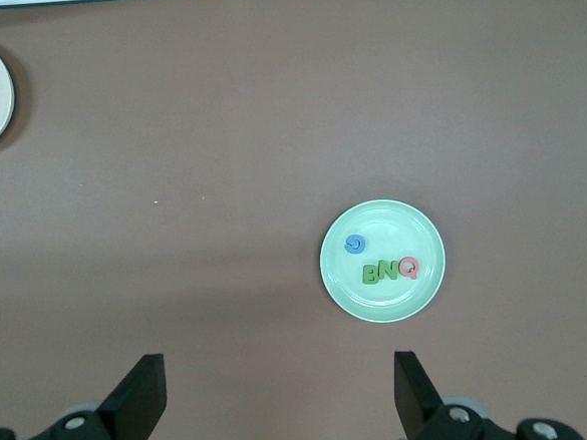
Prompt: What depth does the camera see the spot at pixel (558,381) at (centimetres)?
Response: roughly 62.2 centimetres

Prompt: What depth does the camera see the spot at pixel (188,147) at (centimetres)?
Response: roughly 65.1 centimetres

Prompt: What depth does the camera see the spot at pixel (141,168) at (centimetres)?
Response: roughly 65.9 centimetres

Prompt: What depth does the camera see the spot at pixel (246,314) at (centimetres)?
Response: roughly 66.0 centimetres

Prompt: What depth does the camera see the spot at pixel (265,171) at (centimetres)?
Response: roughly 64.3 centimetres

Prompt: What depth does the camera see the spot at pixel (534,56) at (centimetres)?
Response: roughly 59.6 centimetres

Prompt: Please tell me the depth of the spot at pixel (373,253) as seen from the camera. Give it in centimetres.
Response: roughly 63.2 centimetres

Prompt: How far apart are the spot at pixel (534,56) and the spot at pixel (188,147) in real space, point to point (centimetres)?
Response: roughly 57.6 centimetres

